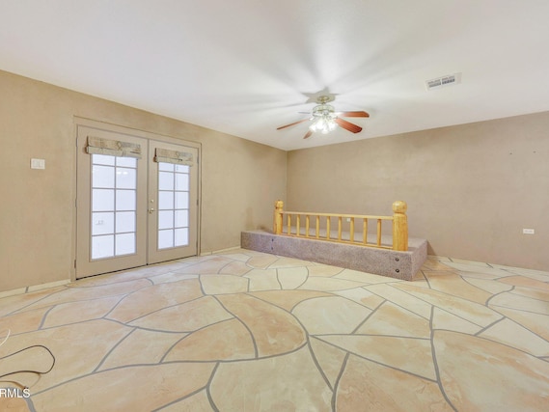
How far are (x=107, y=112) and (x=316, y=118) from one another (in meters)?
3.03

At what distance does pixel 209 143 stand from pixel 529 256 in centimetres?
577

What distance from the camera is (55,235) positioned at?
292cm

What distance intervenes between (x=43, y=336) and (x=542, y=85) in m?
5.67

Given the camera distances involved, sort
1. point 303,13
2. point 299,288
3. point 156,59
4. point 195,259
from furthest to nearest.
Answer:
point 195,259, point 299,288, point 156,59, point 303,13

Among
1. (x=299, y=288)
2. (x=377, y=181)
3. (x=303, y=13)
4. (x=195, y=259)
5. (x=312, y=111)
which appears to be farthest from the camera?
(x=377, y=181)

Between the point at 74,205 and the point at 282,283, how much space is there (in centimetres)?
293

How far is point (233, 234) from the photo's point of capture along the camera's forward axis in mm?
5241

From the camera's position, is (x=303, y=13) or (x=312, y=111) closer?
(x=303, y=13)

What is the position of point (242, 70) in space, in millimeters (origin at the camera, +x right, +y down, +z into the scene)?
(-350, -1464, 2564)

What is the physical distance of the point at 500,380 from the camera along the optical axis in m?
1.48

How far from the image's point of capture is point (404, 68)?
2.50m

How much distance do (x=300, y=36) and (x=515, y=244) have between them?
15.3ft

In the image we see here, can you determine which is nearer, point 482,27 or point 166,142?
point 482,27

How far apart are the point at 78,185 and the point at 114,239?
0.89 meters

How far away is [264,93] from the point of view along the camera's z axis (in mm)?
3078

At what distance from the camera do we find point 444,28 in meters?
1.94

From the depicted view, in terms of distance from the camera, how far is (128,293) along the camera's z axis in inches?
107

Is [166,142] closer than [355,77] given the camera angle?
No

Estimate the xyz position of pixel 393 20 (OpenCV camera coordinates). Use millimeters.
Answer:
(912, -1430, 1855)

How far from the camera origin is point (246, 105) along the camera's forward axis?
3512 millimetres

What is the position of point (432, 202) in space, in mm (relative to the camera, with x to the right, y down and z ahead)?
(3026, -75, 4629)

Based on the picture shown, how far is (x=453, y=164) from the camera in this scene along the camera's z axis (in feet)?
14.5
